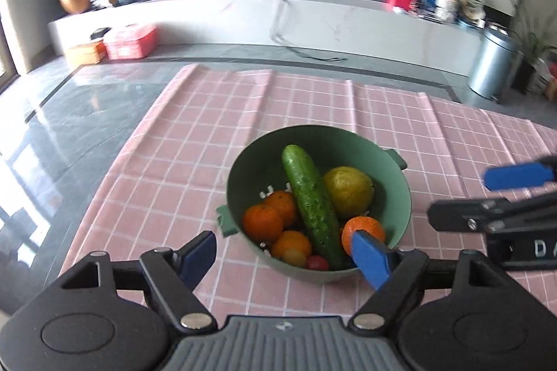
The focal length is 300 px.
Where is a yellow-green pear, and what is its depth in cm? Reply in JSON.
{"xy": [347, 189], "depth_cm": 33.2}
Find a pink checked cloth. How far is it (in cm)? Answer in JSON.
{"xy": [187, 154], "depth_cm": 44.2}
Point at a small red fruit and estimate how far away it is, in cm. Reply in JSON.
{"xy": [317, 262], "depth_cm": 29.2}
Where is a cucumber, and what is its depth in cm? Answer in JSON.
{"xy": [311, 206], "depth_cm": 31.5}
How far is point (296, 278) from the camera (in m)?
0.282
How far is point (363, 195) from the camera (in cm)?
33.3
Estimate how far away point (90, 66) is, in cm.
155.9
